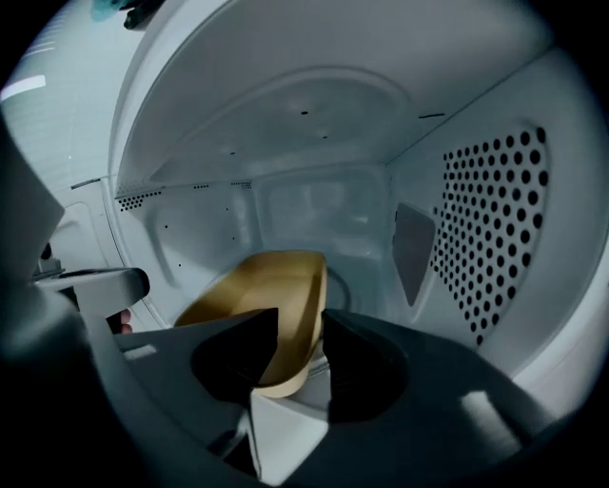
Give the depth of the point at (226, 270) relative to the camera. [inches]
10.4 in
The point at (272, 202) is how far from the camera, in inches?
12.6 in
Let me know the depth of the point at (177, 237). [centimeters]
18.7 cm
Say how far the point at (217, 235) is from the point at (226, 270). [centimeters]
7.0 cm
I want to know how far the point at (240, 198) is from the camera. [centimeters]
27.8 cm
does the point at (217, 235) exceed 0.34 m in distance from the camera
No
